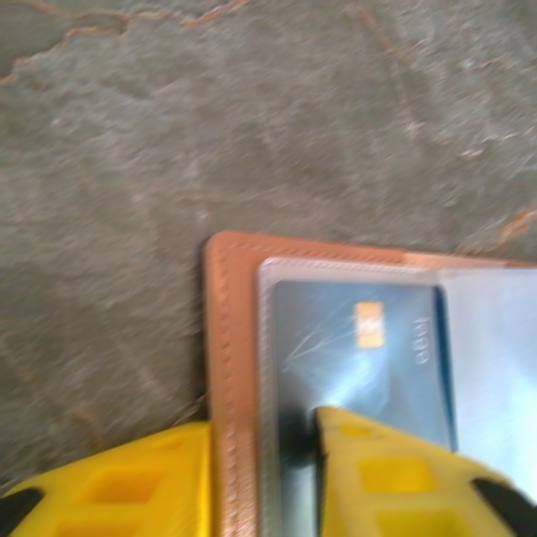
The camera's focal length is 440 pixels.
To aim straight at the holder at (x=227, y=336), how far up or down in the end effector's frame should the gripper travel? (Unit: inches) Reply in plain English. To line the gripper up with the holder at (x=227, y=336) in its own frame, it must move 0.8 inches up.
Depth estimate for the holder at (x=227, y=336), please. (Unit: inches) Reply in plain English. The distance between the lens and the holder at (x=227, y=336) is 3.6 inches.
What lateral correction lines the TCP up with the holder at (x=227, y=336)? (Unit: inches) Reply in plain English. To line the gripper up with the holder at (x=227, y=336), it needs to move 0.3 inches to the left.
